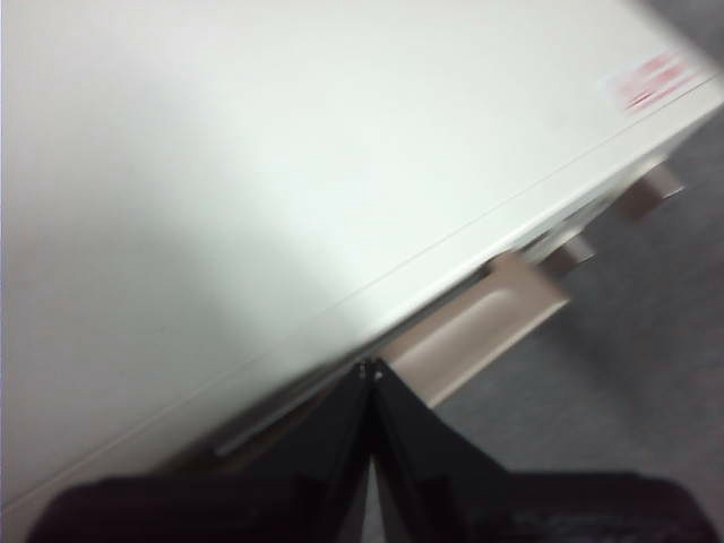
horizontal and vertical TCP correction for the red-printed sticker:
11.9 cm to the right, 7.0 cm up
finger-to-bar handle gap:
5.6 cm
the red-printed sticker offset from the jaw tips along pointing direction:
12.3 cm
